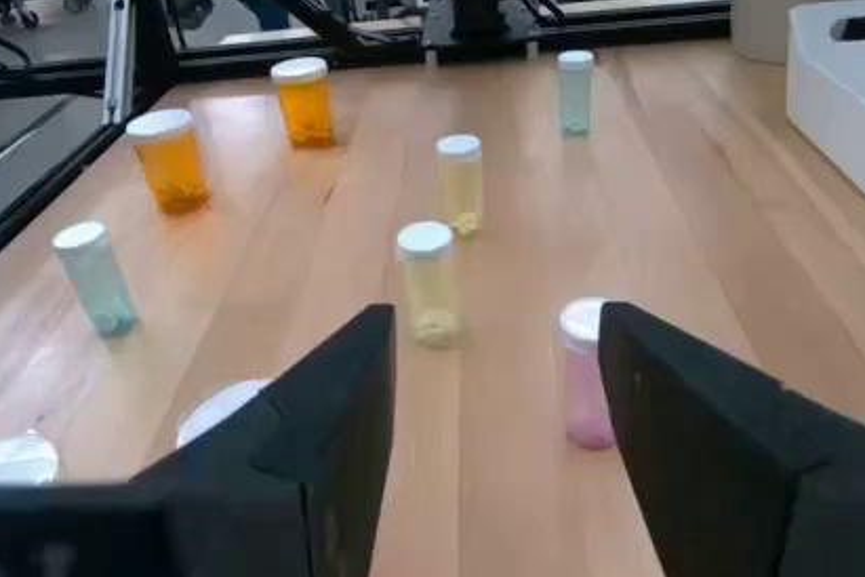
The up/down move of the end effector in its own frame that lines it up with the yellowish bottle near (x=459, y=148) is 1.8 inches down.
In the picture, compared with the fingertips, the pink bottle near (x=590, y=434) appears lower.
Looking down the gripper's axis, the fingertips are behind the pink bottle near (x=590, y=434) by 5.3 inches.
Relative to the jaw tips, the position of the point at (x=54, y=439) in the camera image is lower.
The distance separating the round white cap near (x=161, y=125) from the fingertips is 16.8 inches.
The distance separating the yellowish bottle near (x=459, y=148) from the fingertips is 11.8 inches.
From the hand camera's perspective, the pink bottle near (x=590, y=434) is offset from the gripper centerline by 4.9 inches down.
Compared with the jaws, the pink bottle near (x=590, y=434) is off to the right.
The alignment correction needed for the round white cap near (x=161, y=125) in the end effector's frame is 8.2 inches left and 1.9 inches down.
